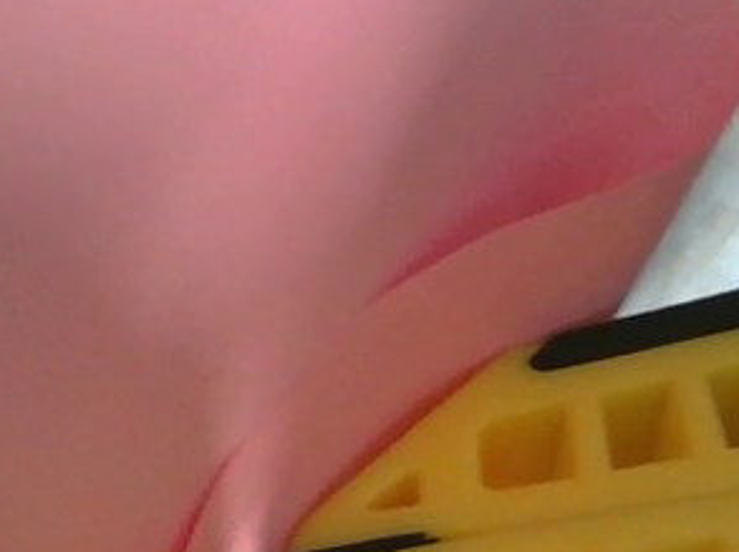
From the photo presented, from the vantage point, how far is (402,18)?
0.300 feet

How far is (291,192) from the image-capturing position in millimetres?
88

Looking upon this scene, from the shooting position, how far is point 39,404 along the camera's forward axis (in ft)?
0.245

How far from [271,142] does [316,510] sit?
0.045 m

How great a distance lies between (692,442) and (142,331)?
0.056 metres

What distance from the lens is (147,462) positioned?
8.6cm

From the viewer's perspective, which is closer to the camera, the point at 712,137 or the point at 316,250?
the point at 316,250

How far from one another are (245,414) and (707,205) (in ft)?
0.352

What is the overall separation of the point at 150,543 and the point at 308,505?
22 mm

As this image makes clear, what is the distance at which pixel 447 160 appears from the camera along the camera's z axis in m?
0.105

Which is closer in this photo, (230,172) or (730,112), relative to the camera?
(230,172)

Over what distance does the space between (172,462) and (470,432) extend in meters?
0.037

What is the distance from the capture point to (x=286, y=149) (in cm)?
8.6

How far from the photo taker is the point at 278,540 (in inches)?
4.18

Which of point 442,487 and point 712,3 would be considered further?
point 712,3

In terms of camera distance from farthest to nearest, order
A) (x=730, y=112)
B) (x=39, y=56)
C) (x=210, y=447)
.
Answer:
1. (x=730, y=112)
2. (x=210, y=447)
3. (x=39, y=56)

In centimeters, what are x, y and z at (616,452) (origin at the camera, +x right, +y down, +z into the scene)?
(2.7, 1.9, 11.2)

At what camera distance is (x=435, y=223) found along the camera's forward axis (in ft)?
0.354

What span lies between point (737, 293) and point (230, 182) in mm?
62

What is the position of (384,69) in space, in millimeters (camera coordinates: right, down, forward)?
(1, -19, 92)

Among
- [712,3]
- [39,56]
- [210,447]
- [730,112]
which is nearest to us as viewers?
[39,56]

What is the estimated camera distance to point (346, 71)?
0.088 metres

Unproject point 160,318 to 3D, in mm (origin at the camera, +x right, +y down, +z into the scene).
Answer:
(-17, 4, 81)
